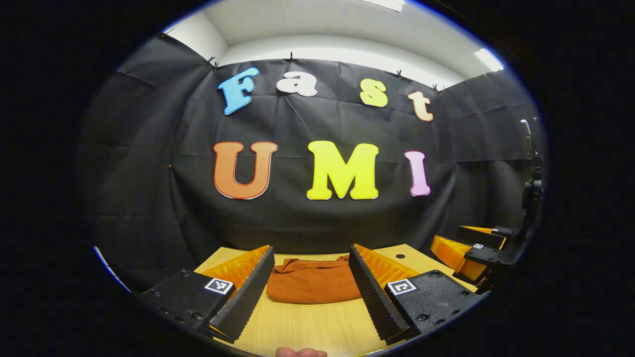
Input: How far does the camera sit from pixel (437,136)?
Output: Approximately 0.787 metres.
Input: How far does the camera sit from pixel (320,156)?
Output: Approximately 0.703 metres.
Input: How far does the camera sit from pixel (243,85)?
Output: Approximately 0.673 metres.
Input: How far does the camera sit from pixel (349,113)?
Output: Approximately 0.741 metres.
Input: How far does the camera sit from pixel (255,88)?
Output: Approximately 0.691 metres.
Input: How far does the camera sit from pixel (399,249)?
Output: Approximately 0.741 metres.
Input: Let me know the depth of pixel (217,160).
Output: It's roughly 0.645 metres from the lens.
